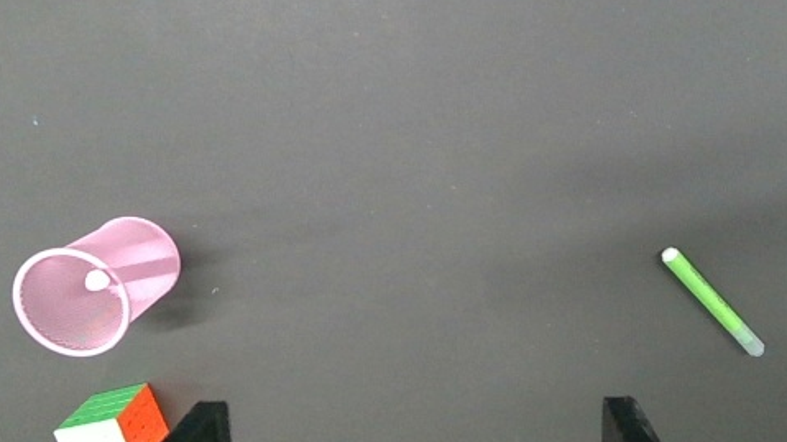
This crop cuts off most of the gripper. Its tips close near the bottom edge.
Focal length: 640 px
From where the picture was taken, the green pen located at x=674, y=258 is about 21.6 inches away.
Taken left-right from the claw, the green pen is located 7.7 inches right.
